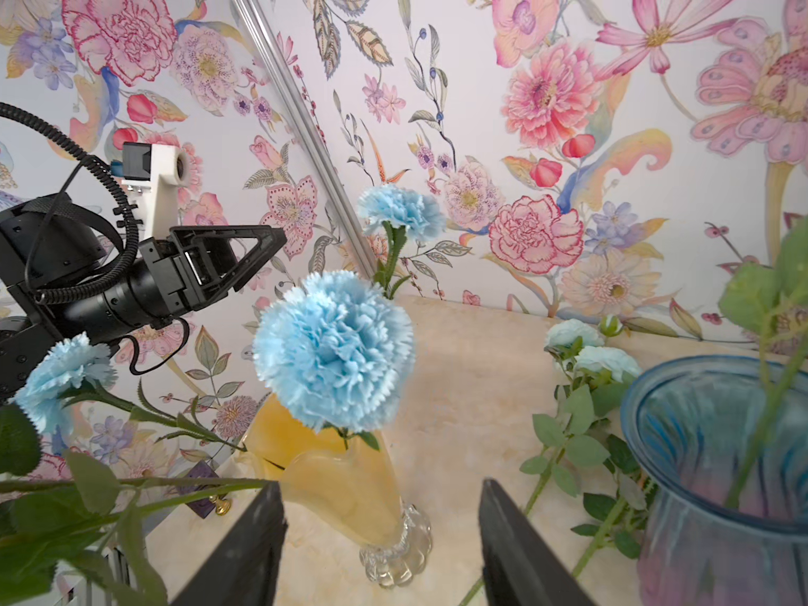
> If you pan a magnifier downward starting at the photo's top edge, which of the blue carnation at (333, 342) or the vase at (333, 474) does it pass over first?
the blue carnation
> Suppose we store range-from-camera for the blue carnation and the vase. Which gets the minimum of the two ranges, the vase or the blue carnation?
the blue carnation
